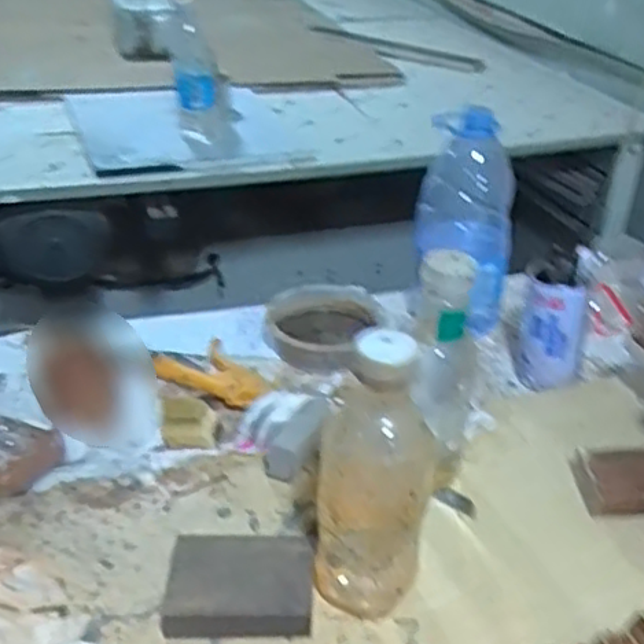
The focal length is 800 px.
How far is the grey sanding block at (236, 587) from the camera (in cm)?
55.2
